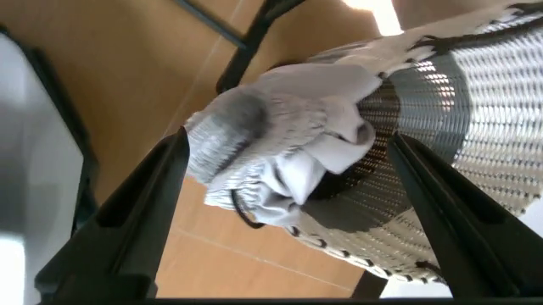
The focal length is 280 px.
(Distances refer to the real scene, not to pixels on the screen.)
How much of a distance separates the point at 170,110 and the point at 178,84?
5.9cm

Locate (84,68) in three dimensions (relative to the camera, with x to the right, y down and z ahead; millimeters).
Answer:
(-347, -161, 508)

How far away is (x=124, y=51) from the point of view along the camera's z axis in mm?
523

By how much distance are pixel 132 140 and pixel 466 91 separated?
2.247 feet

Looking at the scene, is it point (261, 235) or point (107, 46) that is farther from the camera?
point (261, 235)

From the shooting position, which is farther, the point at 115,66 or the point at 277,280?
the point at 277,280

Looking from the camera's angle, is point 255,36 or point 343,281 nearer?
point 255,36

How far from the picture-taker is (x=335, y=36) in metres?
0.680

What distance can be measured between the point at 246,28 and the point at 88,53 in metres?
0.311

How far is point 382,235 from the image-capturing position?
480mm

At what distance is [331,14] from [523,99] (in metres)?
0.429

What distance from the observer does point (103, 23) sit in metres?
0.501

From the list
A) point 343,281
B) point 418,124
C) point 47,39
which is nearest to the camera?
point 47,39

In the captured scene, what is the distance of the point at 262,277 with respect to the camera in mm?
800

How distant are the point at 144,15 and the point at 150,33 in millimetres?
32

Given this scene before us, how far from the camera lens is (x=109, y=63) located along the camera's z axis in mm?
519

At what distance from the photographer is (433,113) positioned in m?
0.613

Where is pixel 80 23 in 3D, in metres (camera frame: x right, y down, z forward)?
(-0.341, -0.235, 0.488)

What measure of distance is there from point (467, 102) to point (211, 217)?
0.618m

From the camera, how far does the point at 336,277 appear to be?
3.005 ft

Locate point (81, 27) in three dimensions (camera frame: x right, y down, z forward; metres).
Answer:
(-0.340, -0.229, 0.490)

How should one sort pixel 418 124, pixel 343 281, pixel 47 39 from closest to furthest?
1. pixel 47 39
2. pixel 418 124
3. pixel 343 281

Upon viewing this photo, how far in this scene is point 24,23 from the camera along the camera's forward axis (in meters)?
0.461
